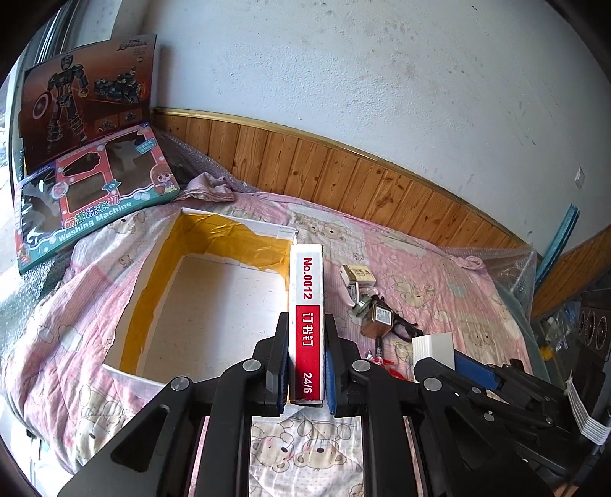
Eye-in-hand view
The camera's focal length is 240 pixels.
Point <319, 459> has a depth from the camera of 9.7 inches.
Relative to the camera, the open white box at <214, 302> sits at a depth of 15.8 inches.
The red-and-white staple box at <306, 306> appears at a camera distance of 3.8 inches.
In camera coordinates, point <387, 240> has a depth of 29.8 inches.
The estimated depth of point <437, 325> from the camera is 20.5 inches.
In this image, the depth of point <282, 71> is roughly 19.5 inches.
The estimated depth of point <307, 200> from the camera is 29.5 inches.
